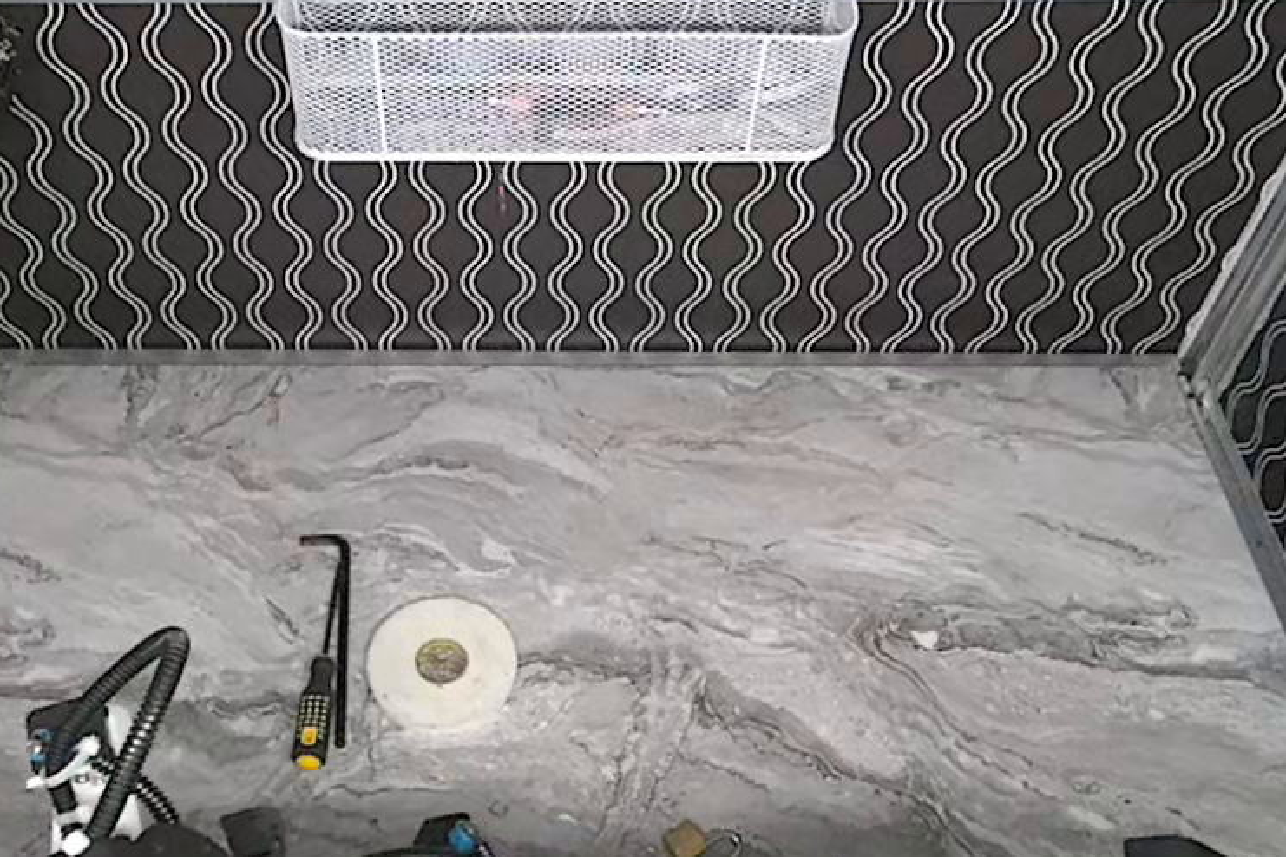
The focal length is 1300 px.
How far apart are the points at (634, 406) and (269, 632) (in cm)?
39.2
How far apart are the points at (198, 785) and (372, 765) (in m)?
0.128
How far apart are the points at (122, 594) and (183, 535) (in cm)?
7.3
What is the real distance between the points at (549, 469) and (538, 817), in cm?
32.5
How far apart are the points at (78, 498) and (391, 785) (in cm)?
40.0
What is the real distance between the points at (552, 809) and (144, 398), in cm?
54.8
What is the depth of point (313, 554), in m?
1.082
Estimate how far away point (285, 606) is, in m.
1.052
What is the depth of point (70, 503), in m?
1.122
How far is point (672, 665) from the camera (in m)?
1.017
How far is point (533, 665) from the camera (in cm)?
102.2
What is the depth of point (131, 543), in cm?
109.9
